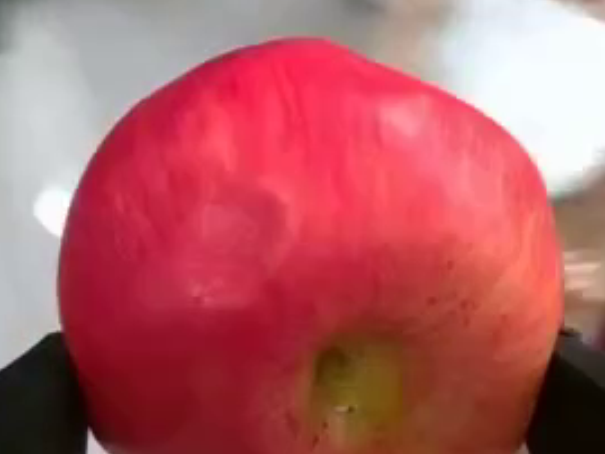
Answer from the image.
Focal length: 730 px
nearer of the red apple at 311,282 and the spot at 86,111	the red apple at 311,282
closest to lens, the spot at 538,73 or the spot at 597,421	the spot at 597,421
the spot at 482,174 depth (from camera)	87 mm
